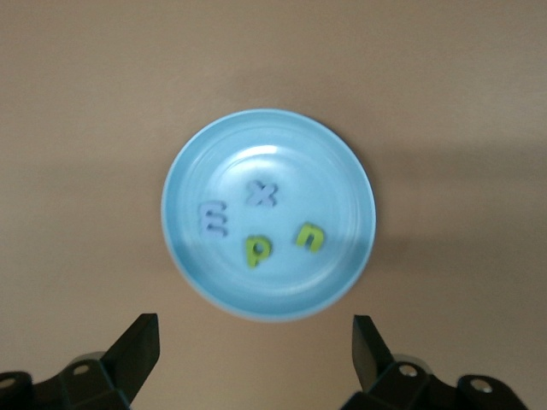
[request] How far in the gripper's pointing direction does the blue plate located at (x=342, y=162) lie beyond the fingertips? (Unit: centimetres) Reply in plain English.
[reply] The remaining forward travel before the fingers are even with the blue plate located at (x=342, y=162) is 13.7 centimetres.
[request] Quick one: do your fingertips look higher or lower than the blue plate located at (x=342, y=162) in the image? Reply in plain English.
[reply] In the image, the fingertips appear lower than the blue plate located at (x=342, y=162).
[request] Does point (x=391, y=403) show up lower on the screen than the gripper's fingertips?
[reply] Yes.
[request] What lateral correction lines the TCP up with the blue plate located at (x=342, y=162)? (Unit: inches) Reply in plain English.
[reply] Laterally, the blue plate located at (x=342, y=162) lies away from the gripper tips by 2.7 inches to the right.
